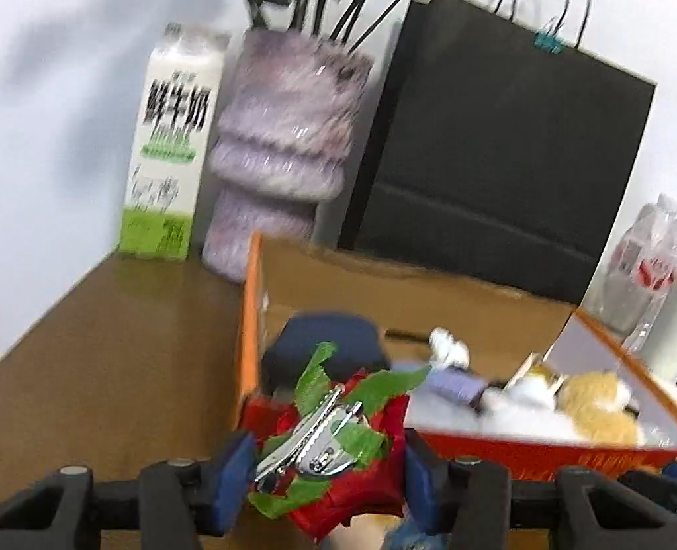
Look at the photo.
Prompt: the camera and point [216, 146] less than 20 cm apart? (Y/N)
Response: N

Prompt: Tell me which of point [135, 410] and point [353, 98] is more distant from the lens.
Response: point [353, 98]

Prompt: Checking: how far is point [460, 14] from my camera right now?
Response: about 40.5 cm

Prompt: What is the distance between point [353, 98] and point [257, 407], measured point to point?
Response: about 32.7 cm

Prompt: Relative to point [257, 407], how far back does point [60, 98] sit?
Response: about 31.8 cm

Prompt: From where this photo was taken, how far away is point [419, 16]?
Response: about 42.4 cm

